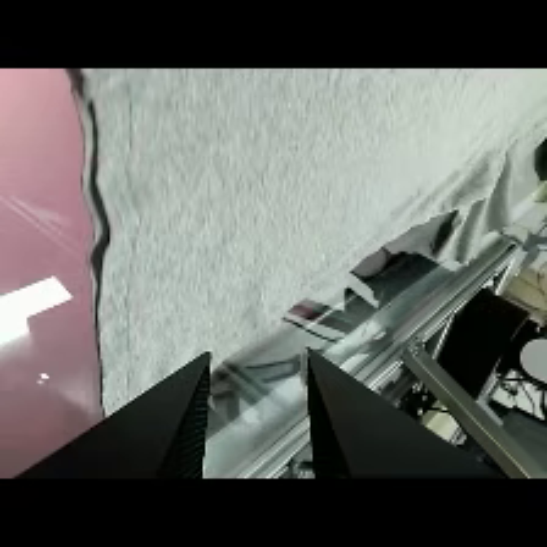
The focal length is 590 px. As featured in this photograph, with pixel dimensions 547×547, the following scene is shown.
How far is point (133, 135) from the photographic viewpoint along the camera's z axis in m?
0.219

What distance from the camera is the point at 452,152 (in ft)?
1.596

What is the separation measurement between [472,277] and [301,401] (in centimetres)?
38.2

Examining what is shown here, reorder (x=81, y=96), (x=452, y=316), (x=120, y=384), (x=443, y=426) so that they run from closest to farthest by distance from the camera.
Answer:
(x=81, y=96) < (x=120, y=384) < (x=452, y=316) < (x=443, y=426)

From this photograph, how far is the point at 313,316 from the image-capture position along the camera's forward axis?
48.6 centimetres

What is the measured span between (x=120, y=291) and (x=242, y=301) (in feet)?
0.324

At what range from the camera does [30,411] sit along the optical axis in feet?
0.835

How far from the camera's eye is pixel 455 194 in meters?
0.545

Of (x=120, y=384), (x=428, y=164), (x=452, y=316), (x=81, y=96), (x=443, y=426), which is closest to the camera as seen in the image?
(x=81, y=96)

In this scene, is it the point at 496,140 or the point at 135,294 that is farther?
the point at 496,140

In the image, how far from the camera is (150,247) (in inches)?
10.14

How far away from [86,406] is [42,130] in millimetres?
143

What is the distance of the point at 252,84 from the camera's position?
255 mm

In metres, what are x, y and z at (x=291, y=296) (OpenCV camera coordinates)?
(0.024, 0.009, 0.386)

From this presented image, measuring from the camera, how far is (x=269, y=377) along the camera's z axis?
456 millimetres

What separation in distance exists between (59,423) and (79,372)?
0.096 feet

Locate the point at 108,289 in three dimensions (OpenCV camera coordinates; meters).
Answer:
(-0.062, 0.003, 0.251)

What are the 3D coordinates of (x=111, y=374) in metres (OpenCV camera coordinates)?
(-0.069, 0.044, 0.281)

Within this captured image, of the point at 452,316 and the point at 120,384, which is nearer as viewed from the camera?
the point at 120,384

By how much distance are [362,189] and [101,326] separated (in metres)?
0.207

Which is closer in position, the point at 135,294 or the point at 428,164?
the point at 135,294

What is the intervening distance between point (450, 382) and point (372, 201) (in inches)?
12.05

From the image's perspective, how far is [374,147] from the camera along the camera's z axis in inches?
14.67
